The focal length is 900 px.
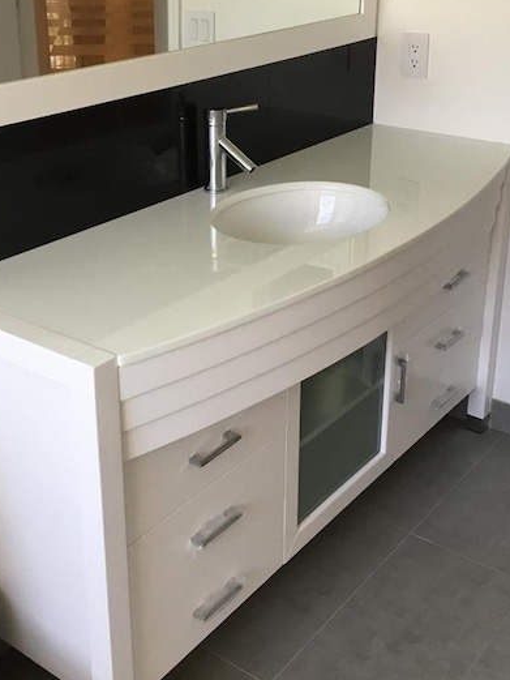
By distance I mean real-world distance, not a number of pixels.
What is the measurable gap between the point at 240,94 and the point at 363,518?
1071mm

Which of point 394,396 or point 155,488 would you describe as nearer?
point 155,488

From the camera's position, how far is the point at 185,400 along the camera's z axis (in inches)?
55.1

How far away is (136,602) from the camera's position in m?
1.51

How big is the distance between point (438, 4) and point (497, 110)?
1.02 ft

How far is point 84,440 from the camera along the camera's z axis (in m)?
1.32

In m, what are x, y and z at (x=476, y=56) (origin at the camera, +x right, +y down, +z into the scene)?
(0.57, -0.72, 2.27)

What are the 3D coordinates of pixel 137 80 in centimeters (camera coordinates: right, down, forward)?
(-23, -51, 173)

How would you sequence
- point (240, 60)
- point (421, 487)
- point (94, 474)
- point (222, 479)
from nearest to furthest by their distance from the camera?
point (94, 474), point (222, 479), point (240, 60), point (421, 487)

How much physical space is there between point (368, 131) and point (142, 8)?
91 centimetres

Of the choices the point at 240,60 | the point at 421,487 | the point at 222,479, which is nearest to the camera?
the point at 222,479

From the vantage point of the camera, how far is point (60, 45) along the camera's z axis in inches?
61.5

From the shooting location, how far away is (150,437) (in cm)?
138

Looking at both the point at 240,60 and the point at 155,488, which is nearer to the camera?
the point at 155,488

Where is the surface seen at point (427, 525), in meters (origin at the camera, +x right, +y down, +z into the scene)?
(0.42, 0.45, 2.27)

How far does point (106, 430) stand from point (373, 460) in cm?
91

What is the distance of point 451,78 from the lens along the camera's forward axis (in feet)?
7.67

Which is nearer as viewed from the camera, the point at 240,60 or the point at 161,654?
the point at 161,654

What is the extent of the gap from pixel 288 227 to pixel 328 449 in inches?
20.7

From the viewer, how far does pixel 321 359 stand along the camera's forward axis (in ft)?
5.34

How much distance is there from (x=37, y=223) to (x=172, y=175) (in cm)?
39

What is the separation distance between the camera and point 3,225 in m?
1.60

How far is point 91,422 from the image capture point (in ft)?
4.22
